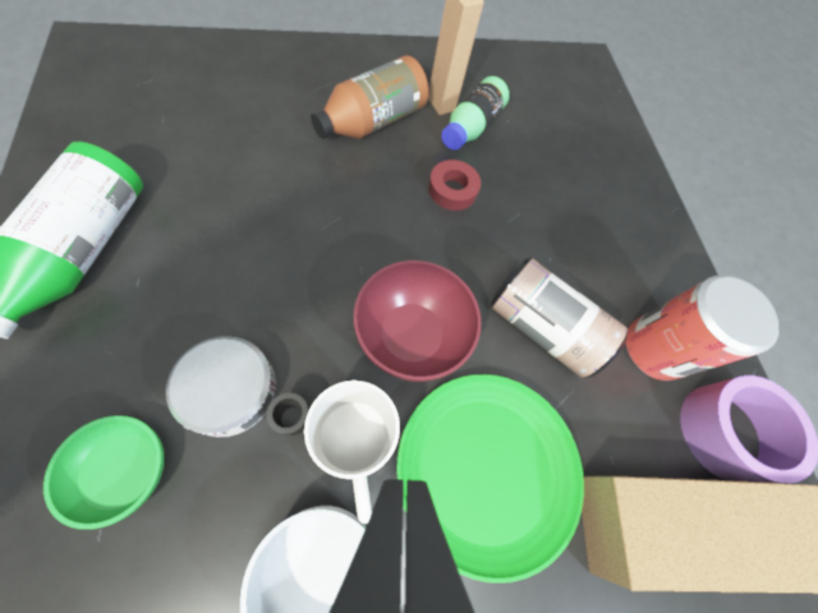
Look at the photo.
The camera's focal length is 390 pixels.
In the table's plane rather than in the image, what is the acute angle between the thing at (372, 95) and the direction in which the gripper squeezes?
41 deg.
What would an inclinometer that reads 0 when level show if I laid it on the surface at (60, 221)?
37 deg.
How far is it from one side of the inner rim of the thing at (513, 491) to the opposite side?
164 mm.
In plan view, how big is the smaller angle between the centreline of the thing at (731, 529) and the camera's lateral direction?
2 deg.
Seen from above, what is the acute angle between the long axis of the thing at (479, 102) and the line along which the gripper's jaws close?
57 deg.
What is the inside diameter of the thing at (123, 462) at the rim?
76 mm.
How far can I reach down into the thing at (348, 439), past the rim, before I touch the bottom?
69 mm.
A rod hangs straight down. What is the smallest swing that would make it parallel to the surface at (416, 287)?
42 deg.
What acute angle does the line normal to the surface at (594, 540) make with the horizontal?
0 deg.
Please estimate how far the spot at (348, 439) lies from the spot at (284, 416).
63 mm.
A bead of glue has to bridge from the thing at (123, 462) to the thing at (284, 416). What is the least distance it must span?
87 mm.
